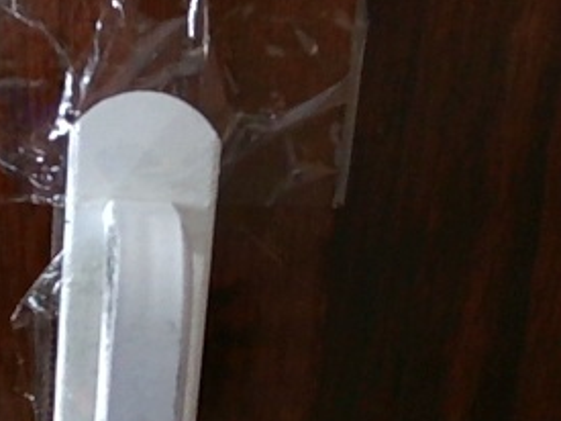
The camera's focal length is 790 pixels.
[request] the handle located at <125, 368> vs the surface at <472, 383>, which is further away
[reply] The surface at <472, 383>
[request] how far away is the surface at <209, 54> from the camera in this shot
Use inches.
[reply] 6.3 inches
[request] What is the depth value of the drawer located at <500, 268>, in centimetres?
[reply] 22.2 centimetres
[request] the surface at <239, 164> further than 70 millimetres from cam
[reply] Yes
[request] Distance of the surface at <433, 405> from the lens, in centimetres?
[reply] 22.4 centimetres
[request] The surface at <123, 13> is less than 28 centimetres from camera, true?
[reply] Yes
